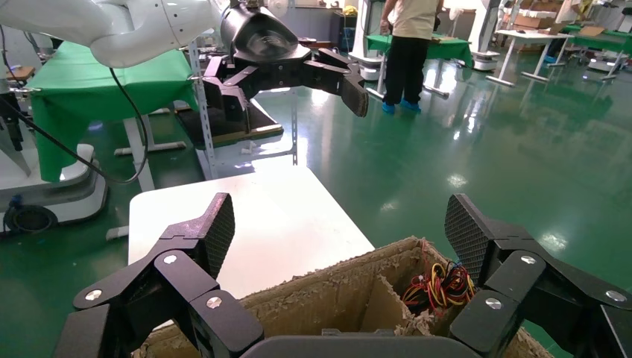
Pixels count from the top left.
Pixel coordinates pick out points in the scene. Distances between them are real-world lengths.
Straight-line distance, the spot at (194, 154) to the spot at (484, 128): 8.8 ft.
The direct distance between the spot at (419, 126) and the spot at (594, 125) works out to 6.2 ft.
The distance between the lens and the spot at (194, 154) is 8.0 ft.
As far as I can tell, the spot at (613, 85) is 15.2 ft from the camera.
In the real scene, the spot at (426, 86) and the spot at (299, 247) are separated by 12.9 ft, point to point.
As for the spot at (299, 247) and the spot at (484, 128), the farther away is the spot at (484, 128).
